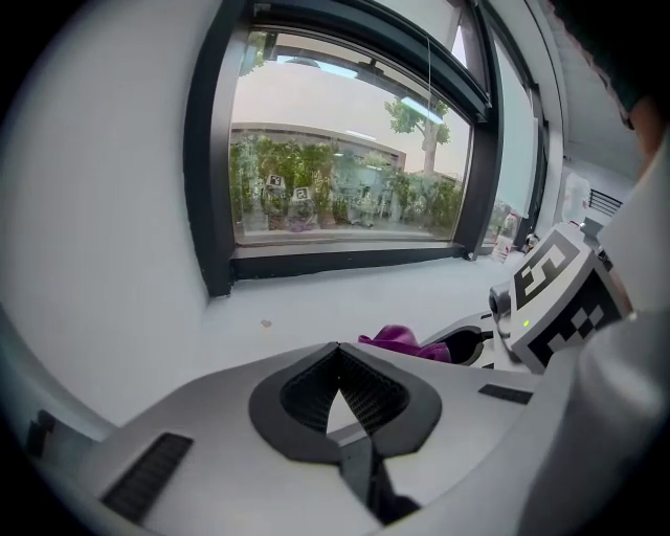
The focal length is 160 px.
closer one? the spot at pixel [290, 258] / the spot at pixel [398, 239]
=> The spot at pixel [290, 258]
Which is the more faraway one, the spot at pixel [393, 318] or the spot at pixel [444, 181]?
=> The spot at pixel [444, 181]
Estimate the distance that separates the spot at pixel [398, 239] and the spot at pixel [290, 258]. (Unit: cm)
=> 38.0 cm
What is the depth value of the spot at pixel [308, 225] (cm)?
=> 41.6 cm
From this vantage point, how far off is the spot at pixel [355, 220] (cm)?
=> 45.6 cm
